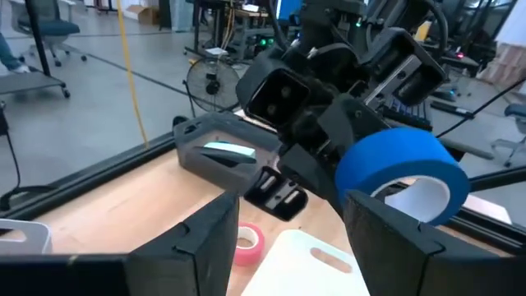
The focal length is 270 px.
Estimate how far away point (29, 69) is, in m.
2.67
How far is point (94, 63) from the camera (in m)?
3.52
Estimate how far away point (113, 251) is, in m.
0.37
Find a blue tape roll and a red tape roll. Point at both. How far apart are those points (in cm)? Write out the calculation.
Blue tape roll: at (400, 153), depth ≈ 12.5 cm
Red tape roll: at (247, 255), depth ≈ 37.7 cm
Offset in the image plane ≈ 17.2 cm
Depth offset = 37.7 - 12.5 = 25.2 cm
Distance = sqrt(offset in the image plane^2 + depth offset^2) = sqrt(17.2^2 + 25.2^2) = 30.5 cm
